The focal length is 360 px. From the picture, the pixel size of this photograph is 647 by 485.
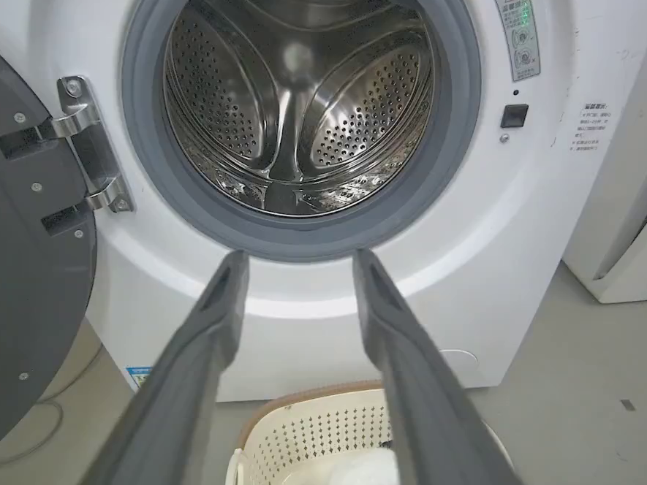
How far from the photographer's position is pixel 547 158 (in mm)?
365

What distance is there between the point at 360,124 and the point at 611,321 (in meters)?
0.671

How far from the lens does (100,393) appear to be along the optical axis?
2.159 ft

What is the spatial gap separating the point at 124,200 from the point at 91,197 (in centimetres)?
4.5

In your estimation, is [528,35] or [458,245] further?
[458,245]

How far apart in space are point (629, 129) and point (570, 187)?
424mm

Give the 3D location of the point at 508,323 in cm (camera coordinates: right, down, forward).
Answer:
(26.0, 11.4, 51.5)

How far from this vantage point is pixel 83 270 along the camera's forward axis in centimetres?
34.7

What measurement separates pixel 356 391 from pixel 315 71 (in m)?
0.573

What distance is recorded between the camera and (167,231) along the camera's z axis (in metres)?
0.416

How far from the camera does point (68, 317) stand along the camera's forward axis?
35.1 cm

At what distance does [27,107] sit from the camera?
26.6cm

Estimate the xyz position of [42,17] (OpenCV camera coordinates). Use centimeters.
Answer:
(-23.0, -18.4, 27.0)

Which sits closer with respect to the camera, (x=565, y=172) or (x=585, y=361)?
(x=565, y=172)

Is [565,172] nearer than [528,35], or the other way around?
[528,35]

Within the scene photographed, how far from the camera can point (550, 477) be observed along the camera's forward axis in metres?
0.527

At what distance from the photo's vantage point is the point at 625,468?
53.2cm
